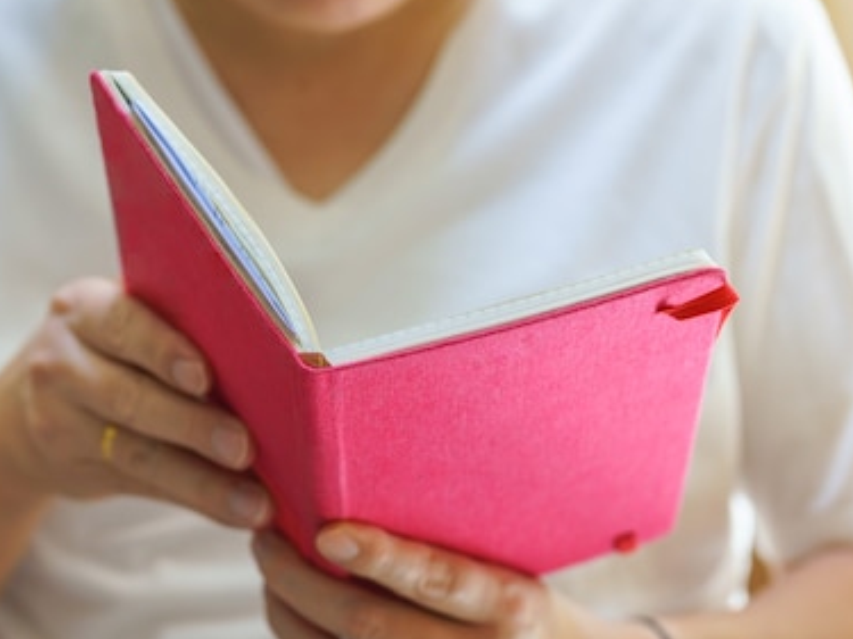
- distance the t-shirt sleeve at 840,324 and the v-neck collar at 392,148
(in meters) Tell me briefly.
- The distance is about 0.176 m.
- distance the book page at 522,305 and the open book at 428,394
(in meters) Tell me briefly.
- The distance is about 0.040 m.
- distance point 533,360 and point 576,19
(in meters) Tell me briefly.
- The distance is about 0.267 m.
- distance point 817,437 and point 581,358
(in meters) Tell me briefly.
- The distance is about 0.237 m.
- From the camera, how far is the open book at 428,394 (meters)? Tell me briefly.
- Somewhere near 0.955 m.
